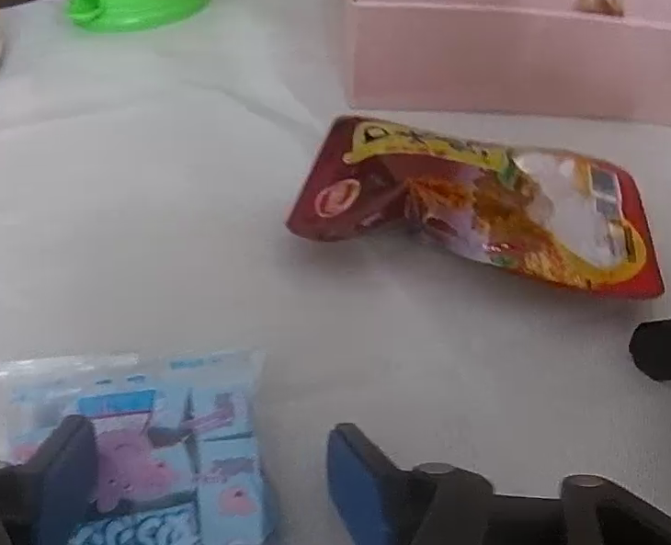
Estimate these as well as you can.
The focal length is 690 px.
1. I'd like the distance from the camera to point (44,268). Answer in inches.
8.7 inches
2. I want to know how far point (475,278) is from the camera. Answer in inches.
8.9 inches
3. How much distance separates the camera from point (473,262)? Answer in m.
0.230 metres
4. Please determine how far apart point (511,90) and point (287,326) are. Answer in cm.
15.5 centimetres
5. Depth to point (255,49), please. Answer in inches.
13.2 inches
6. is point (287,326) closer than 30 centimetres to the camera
Yes
